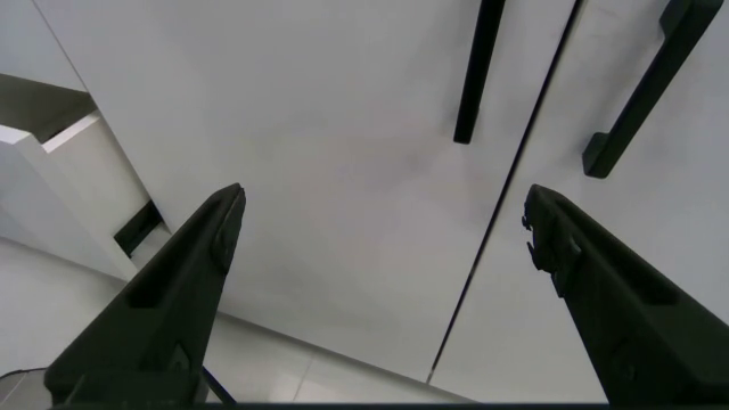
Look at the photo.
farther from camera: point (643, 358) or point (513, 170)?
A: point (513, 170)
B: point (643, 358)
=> A
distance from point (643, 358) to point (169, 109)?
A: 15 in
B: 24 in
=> A
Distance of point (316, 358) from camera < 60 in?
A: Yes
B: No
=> A
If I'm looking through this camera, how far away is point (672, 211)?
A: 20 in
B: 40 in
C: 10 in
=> C
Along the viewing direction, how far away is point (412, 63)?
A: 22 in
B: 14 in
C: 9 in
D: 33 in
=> C
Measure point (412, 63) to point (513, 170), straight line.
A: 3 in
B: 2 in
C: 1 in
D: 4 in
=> D
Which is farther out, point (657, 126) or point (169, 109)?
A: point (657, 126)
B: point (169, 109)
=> B
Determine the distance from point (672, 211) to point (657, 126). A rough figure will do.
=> 3 in
